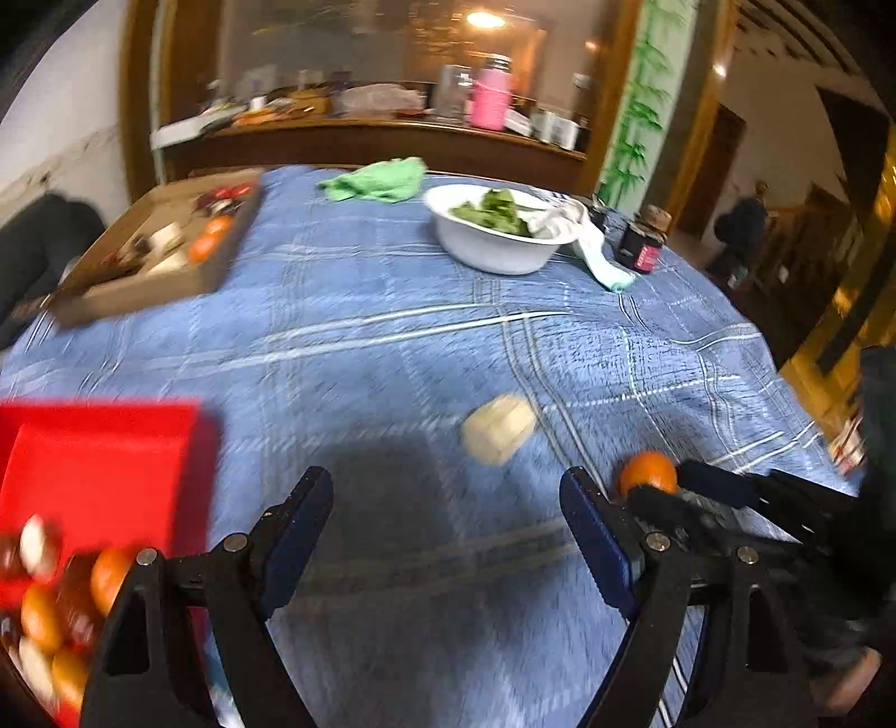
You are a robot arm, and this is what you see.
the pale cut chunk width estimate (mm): 40
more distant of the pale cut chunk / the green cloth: green cloth
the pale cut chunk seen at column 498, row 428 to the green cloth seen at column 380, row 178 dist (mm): 406
